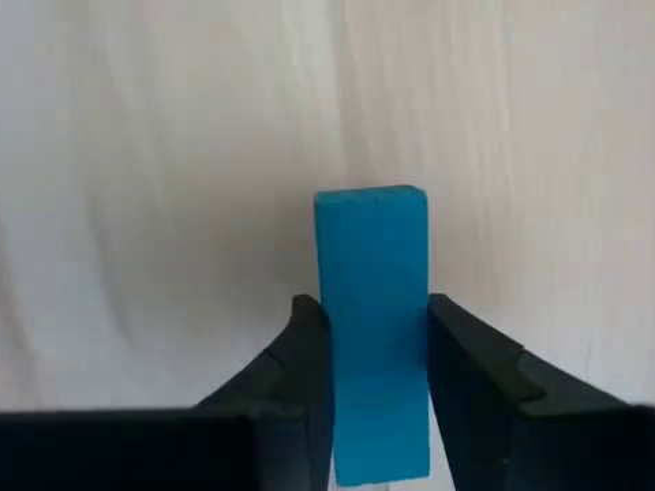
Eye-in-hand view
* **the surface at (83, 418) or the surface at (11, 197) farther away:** the surface at (11, 197)
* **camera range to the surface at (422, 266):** 9.3 cm
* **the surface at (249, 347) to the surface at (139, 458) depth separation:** 8.6 cm
